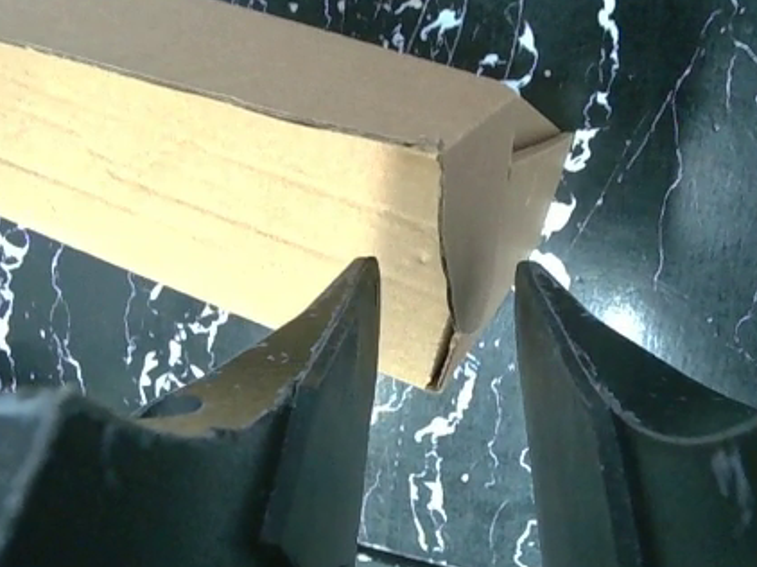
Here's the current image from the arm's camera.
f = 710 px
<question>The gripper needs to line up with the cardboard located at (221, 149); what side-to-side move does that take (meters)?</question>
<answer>0.056 m left.</answer>
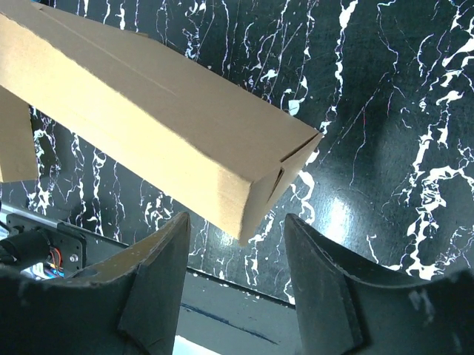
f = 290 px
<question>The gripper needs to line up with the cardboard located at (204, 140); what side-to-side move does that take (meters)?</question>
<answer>0.020 m left.</answer>
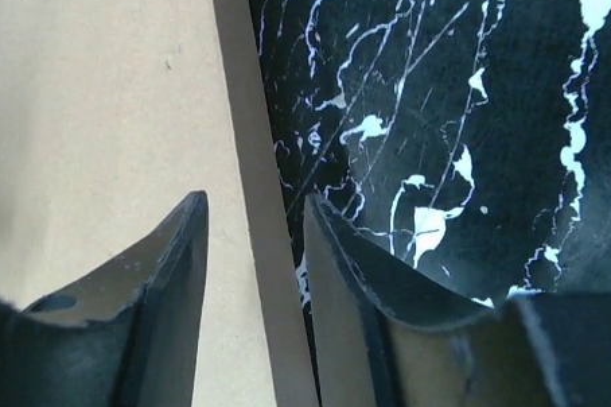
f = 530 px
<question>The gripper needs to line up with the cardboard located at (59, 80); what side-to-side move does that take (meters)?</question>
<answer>0.083 m left.</answer>
